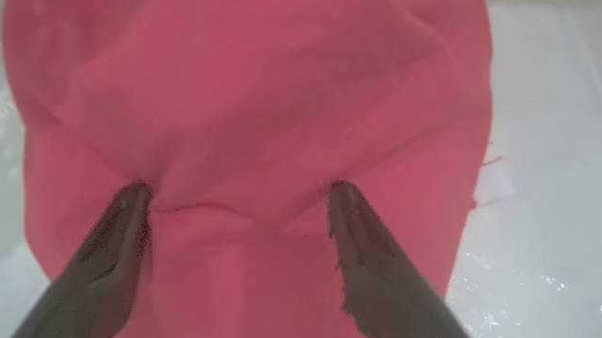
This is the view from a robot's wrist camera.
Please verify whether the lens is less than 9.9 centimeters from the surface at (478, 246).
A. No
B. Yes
A.
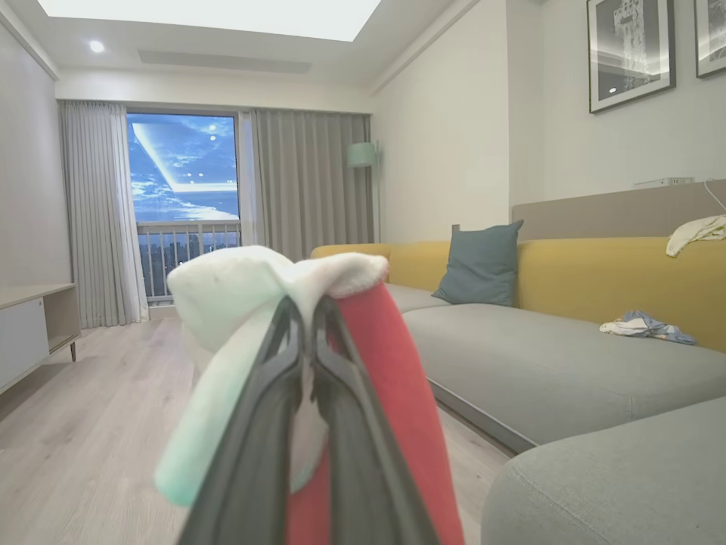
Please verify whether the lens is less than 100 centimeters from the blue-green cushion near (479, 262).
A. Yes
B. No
B.
